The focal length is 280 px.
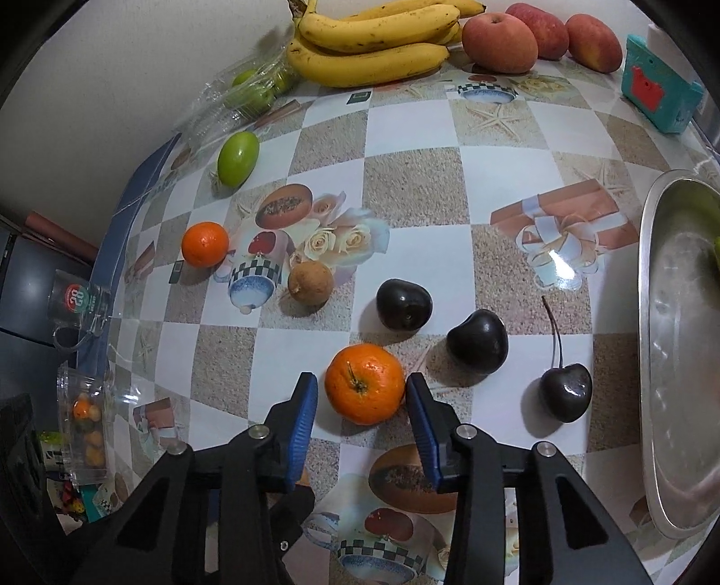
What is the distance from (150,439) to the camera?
0.643ft

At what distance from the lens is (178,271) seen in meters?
0.231

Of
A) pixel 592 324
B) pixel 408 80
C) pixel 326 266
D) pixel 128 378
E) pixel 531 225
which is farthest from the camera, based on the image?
pixel 128 378

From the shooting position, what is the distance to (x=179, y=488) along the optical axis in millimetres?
49

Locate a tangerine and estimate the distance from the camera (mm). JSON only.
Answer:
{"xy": [365, 384], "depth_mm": 113}

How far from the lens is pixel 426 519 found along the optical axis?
110 millimetres

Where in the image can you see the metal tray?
(666, 360)

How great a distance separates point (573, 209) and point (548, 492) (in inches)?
5.95

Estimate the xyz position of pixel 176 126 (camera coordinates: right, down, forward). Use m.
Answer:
(-0.258, -0.259, 0.262)

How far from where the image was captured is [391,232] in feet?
0.515

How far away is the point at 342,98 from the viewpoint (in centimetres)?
21.0

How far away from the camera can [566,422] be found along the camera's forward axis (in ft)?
0.294

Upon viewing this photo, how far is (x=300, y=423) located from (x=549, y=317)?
0.124 metres

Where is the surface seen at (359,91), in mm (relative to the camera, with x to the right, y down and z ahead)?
(1, -211, 206)

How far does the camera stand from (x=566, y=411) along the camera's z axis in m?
0.088

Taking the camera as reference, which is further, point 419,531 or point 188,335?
point 188,335

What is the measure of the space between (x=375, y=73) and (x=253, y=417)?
0.301 meters

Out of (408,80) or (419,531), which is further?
(408,80)

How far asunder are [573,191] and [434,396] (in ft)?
0.494
